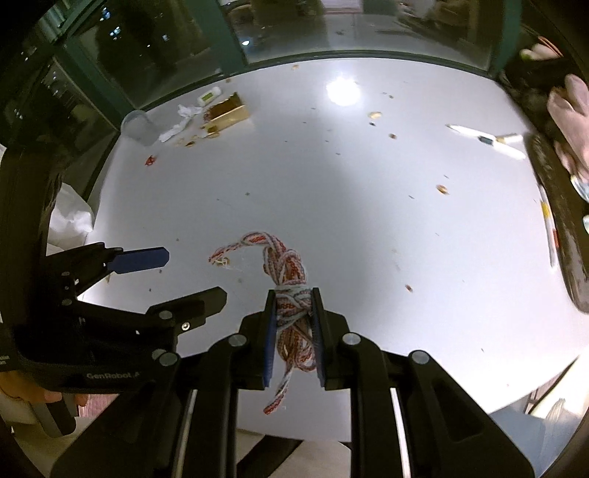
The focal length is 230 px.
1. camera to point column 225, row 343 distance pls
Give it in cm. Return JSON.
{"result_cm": 7.3}
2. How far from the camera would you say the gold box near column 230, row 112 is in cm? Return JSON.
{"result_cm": 38.0}
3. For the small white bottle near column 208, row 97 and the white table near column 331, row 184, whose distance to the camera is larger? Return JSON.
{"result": "small white bottle"}
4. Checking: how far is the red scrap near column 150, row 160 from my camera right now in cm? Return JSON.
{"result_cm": 42.6}
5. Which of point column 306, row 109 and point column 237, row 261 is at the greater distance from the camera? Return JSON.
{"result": "point column 306, row 109"}
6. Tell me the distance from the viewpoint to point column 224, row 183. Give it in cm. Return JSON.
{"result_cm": 35.2}
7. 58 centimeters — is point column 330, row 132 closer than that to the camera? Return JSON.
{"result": true}
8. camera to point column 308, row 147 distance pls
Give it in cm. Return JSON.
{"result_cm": 34.1}
